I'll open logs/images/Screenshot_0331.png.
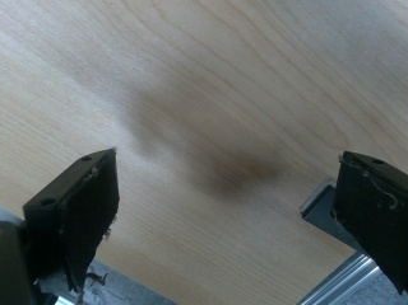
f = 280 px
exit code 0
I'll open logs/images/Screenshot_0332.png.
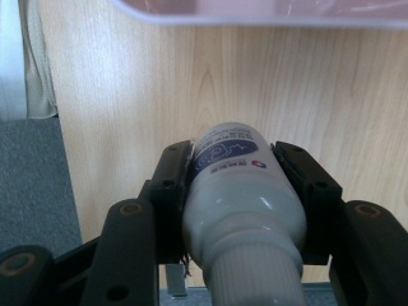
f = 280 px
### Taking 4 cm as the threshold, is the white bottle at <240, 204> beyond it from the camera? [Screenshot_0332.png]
yes

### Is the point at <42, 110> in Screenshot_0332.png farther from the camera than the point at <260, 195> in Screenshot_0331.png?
yes

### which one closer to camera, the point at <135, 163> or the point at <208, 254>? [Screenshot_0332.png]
the point at <208, 254>

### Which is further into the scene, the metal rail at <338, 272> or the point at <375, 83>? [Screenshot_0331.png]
the metal rail at <338, 272>

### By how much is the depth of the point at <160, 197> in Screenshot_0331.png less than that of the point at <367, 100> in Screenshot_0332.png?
11.4 cm

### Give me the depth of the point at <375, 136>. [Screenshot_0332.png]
26.2 cm

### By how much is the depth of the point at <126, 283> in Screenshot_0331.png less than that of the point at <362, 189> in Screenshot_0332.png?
13.4 cm

